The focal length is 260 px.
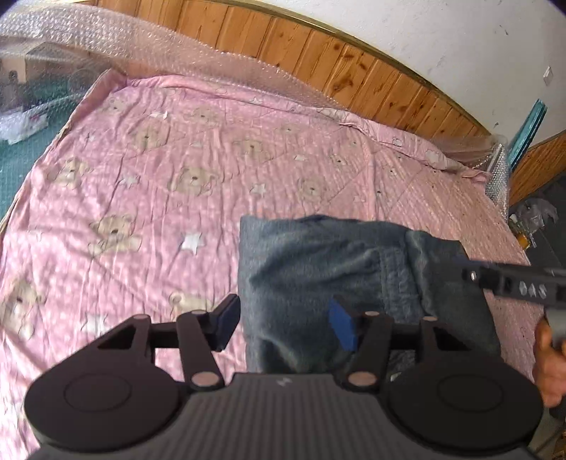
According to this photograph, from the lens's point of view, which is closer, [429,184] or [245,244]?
[245,244]

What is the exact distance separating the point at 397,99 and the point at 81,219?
748 millimetres

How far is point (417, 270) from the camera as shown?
1.047 ft

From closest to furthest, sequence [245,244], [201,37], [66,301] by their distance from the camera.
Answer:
[66,301]
[245,244]
[201,37]

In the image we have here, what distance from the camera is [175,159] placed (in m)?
0.321

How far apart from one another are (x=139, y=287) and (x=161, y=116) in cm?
31.0

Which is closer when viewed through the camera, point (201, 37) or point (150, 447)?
point (150, 447)

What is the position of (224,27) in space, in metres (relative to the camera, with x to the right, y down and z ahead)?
(-0.116, -0.411, 0.373)

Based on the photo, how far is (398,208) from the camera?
0.459 m

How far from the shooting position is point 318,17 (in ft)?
1.295

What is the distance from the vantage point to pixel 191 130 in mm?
377

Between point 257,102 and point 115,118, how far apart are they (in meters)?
0.279

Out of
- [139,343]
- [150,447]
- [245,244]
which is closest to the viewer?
[150,447]

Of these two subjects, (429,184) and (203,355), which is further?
(429,184)

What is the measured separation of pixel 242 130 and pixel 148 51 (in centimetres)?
22.9

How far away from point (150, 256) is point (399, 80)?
693 millimetres

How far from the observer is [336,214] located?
1.210 feet

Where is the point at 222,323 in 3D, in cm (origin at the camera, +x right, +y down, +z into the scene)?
(-2.6, 3.4, 10.6)

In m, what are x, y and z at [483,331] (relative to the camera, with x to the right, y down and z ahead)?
(0.294, 0.133, 0.292)

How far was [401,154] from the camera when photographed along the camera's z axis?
2.171ft

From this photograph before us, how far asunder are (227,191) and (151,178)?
0.321 ft

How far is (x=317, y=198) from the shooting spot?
378 mm

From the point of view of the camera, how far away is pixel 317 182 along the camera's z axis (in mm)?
402
